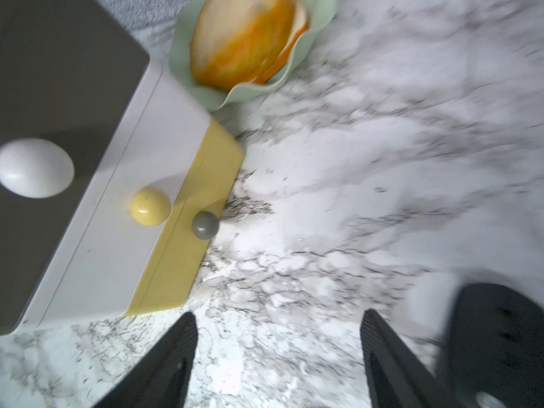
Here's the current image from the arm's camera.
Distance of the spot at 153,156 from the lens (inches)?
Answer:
6.6 inches
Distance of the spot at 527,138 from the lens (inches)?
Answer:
7.1 inches
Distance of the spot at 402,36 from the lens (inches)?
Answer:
9.6 inches
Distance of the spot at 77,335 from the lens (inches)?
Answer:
12.8 inches
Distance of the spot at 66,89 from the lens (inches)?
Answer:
4.7 inches
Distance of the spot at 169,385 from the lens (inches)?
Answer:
2.9 inches
